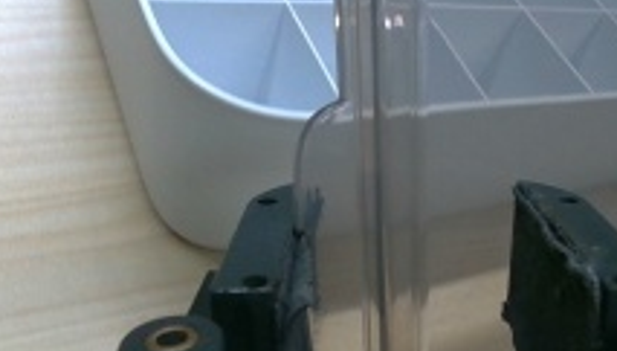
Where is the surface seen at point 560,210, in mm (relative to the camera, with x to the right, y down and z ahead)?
(36, 5, 86)

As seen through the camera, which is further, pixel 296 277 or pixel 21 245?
pixel 21 245

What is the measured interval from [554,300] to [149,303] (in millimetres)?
154

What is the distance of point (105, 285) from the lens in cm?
20.7

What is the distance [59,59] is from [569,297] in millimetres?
240

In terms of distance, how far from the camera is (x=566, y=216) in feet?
0.28

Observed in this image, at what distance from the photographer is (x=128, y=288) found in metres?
0.21

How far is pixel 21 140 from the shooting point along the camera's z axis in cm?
23.4

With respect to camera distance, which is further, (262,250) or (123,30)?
(123,30)

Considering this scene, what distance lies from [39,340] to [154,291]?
3.7 cm

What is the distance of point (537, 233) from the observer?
85 mm

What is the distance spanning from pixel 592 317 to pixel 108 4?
207 mm

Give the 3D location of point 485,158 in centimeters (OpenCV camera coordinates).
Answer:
(4.5, -0.4, 15.8)

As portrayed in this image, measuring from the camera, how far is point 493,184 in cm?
15.8

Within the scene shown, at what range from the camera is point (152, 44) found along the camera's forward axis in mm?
178

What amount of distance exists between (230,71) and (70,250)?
0.09 m

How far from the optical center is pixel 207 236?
218mm

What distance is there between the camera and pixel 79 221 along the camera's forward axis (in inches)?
8.65

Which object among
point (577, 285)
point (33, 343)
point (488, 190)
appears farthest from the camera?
point (33, 343)

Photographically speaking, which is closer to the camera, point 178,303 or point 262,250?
point 262,250

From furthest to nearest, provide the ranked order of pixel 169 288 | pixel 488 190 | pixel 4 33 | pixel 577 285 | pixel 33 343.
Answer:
pixel 4 33
pixel 169 288
pixel 33 343
pixel 488 190
pixel 577 285

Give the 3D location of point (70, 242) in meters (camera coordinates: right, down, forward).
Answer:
(-0.078, 0.022, 0.214)
